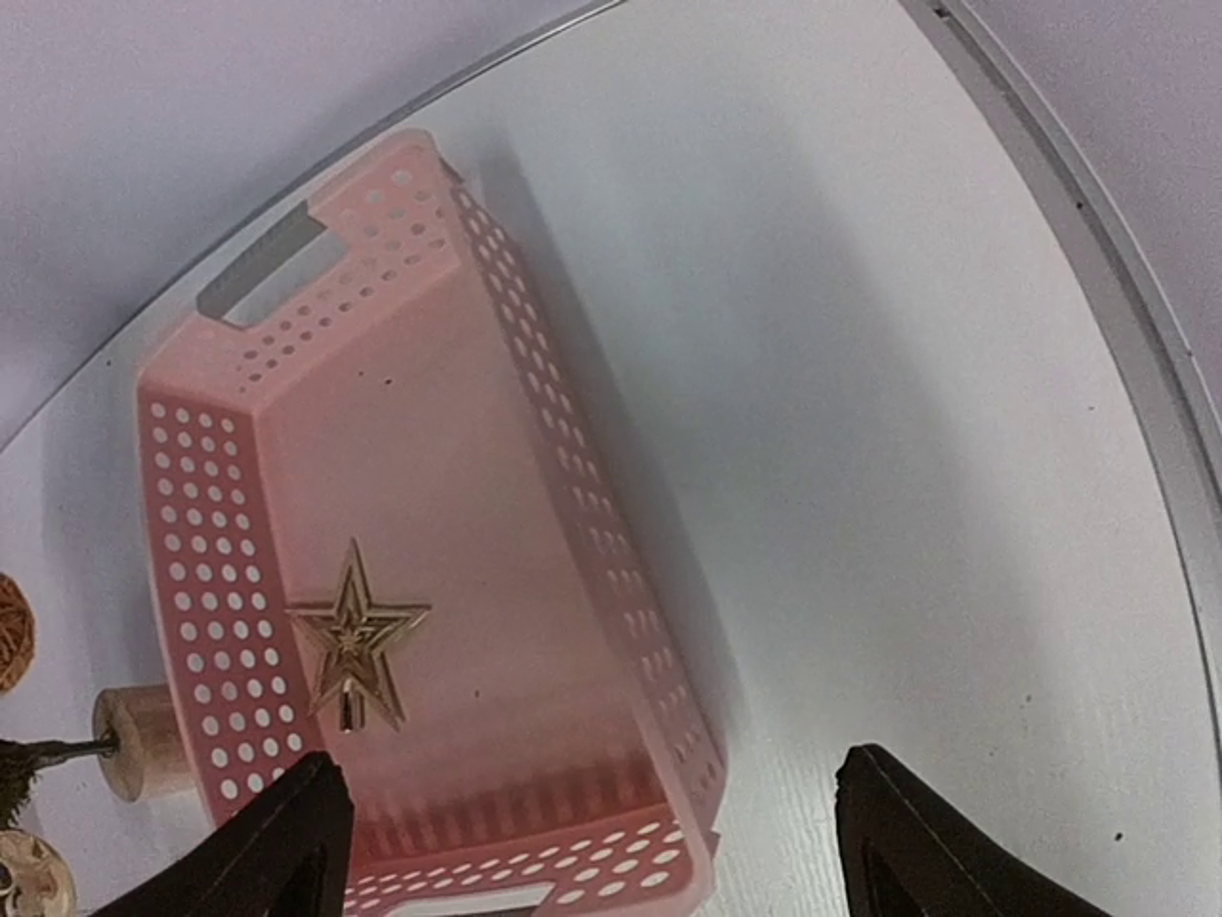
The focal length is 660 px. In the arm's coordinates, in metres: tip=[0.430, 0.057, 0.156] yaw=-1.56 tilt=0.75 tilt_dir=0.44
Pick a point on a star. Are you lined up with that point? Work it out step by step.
Star: pixel (354, 629)
Spot straight below the gripper: (744, 673)
Offset right in the image ≈ -0.188 m
Offset up in the image ≈ 0.014 m
Image right, in the arm's axes = (cos(yaw), sin(yaw)) = (cos(-1.56), sin(-1.56)) = (0.011, -1.000)
Image up, in the arm's axes = (-sin(yaw), cos(yaw)) = (1.000, 0.011)
Move = offset right * image right + offset up * image up = -0.188 * (0.011, -1.000) + 0.014 * (1.000, 0.011) = (0.012, 0.188) m
New position = tip + move = (0.430, 0.057) + (0.012, 0.188) = (0.442, 0.245) m
Length of the move = sqrt(0.012^2 + 0.188^2) = 0.188 m
Lined up (within 0.02 m)? 0.188 >= 0.02, so no
